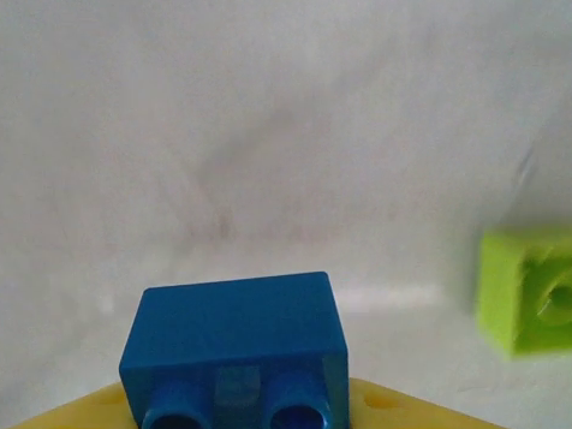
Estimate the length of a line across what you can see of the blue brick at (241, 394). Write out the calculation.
True size ≈ 3.2 cm
Edges: (129, 400), (347, 390)
Size in the image = √((347 − 129)² + (400 − 390)²) = 218 px
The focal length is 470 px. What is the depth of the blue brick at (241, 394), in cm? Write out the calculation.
Depth = focal length × true size / size in the image = 470 × 3.2 / 218 = 6.9 cm
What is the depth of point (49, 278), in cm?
14.5
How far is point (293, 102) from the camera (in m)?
0.13
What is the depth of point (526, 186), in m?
0.14
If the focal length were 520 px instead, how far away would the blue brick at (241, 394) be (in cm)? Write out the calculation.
Depth = focal length × true size / size in the image = 520 × 3.2 / 218 = 7.6 cm
